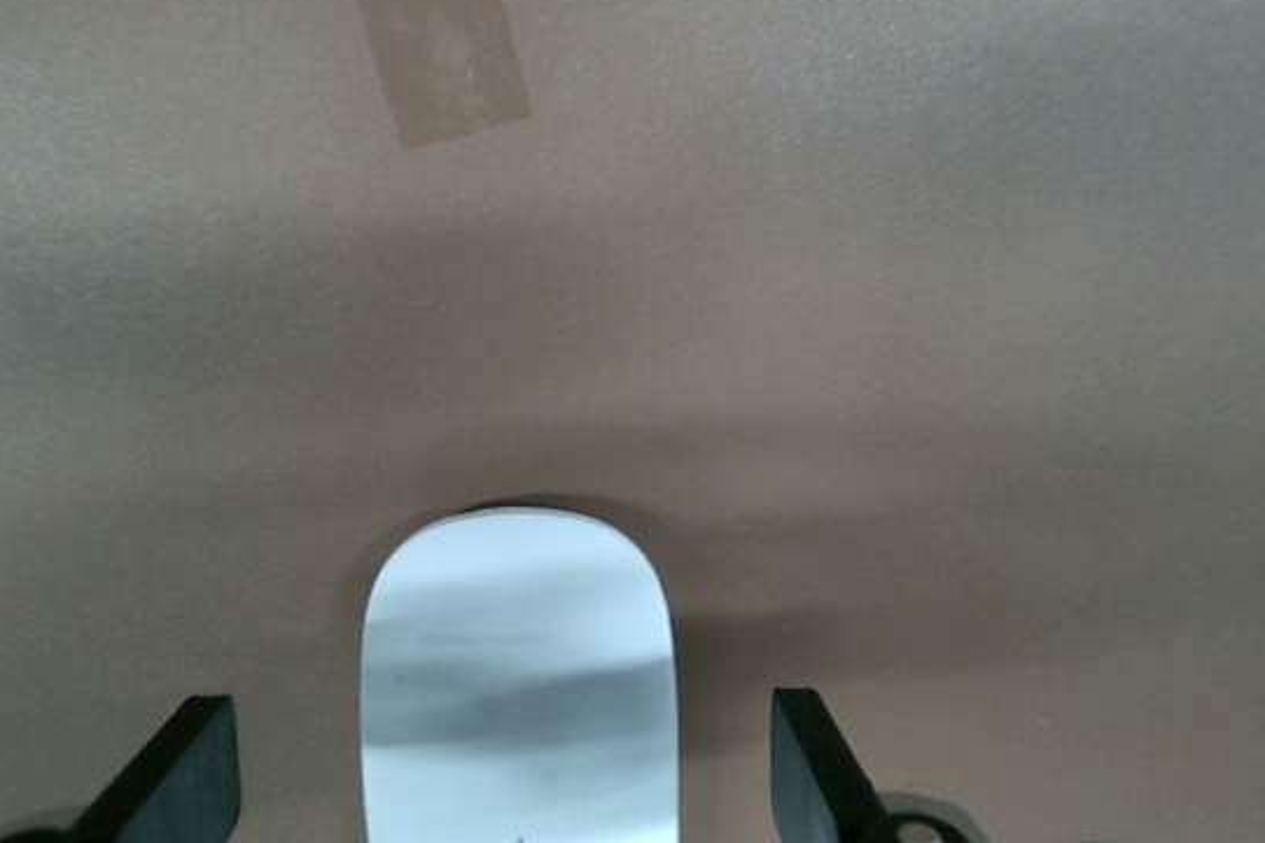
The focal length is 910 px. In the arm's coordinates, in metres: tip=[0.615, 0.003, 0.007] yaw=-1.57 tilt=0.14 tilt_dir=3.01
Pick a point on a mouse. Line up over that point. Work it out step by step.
Mouse: pixel (516, 720)
Spot straight below the gripper: (509, 700)
Error right in the image ≈ 0.001 m
Error up in the image ≈ -0.004 m
Image right, in the arm's axes = (cos(yaw), sin(yaw)) = (cos(-1.57), sin(-1.57)) = (0.001, -1.000)
Image up, in the arm's axes = (-sin(yaw), cos(yaw)) = (1.000, 0.001)
Move = error right × image right + error up × image up = 0.001 × (0.001, -1.000) + (-0.004) × (1.000, 0.001) = (-0.004, -0.001) m
Goal = tip + move = (0.615, 0.003) + (-0.004, -0.001) = (0.611, 0.002) m
Length of the move = √((-0.004)² + (-0.001)²) = 0.004 m
Lined up before the move (within 0.02 m)? 0.004 < 0.02, so yes
